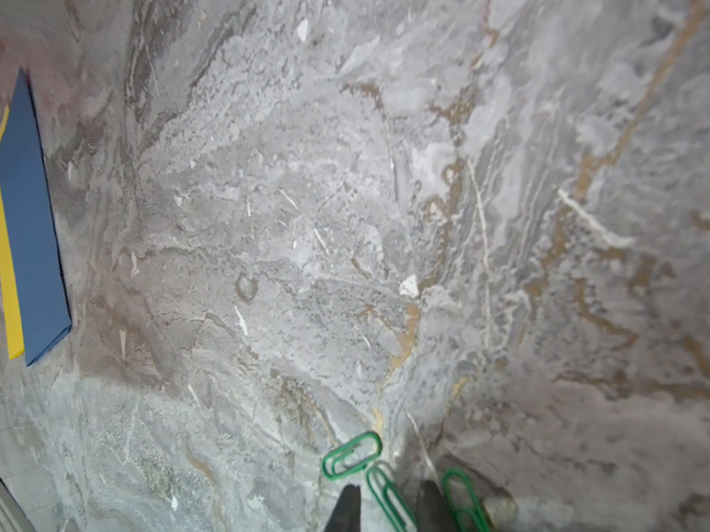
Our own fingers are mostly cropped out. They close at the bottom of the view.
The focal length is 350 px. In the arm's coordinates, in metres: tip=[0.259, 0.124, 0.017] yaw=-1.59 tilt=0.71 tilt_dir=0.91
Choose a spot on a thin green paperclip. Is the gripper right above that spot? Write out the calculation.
Thin green paperclip: pixel (389, 494)
Where the gripper would land: (410, 489)
Error right in the image ≈ -0.007 m
Error up in the image ≈ -0.004 m
Image right, in the arm's axes = (cos(yaw), sin(yaw)) = (cos(-1.59), sin(-1.59)) = (-0.019, -1.000)
Image up, in the arm's axes = (-sin(yaw), cos(yaw)) = (1.000, -0.019)
Move = error right · image right + error up · image up = -0.007 · (-0.019, -1.000) + (-0.004) · (1.000, -0.019) = (-0.004, 0.007) m
Goal = tip + move = (0.259, 0.124) + (-0.004, 0.007) = (0.255, 0.131) m
Length of the move = √((-0.004)² + 0.007²) = 0.008 m
Lined up (within 0.02 m)? 0.008 < 0.02, so yes
